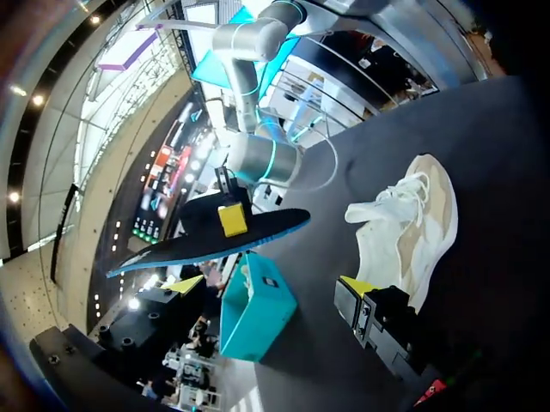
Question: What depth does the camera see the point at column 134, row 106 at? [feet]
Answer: 11

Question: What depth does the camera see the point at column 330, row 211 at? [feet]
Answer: 2

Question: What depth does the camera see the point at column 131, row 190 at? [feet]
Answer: 16

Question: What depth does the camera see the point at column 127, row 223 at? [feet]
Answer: 17

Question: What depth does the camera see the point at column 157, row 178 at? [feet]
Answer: 18

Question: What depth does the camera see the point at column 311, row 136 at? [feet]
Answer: 13

